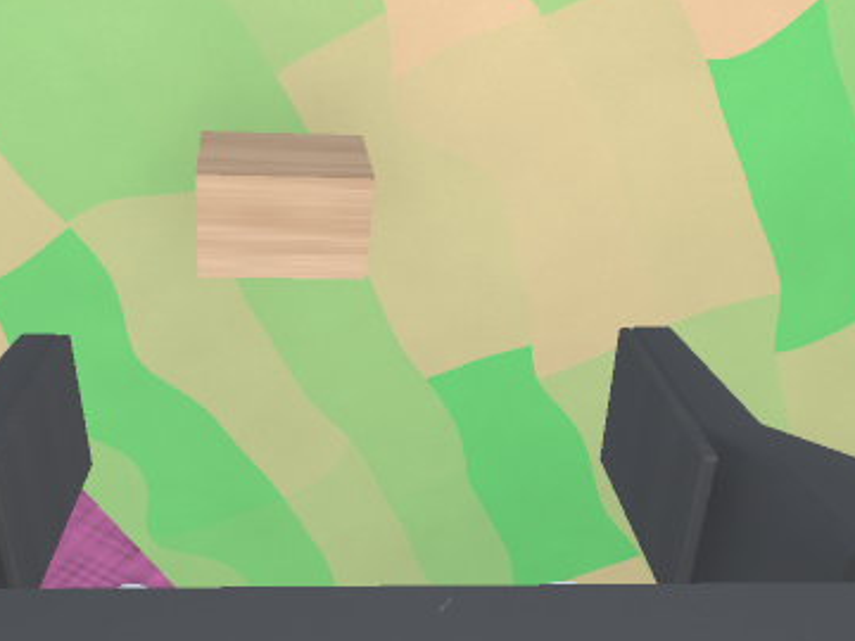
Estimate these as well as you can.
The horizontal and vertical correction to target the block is 1.1cm left and 1.3cm up.
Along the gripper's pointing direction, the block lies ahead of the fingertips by 4.4cm.
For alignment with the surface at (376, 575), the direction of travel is right.
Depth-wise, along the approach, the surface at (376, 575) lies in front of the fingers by 8.2cm.
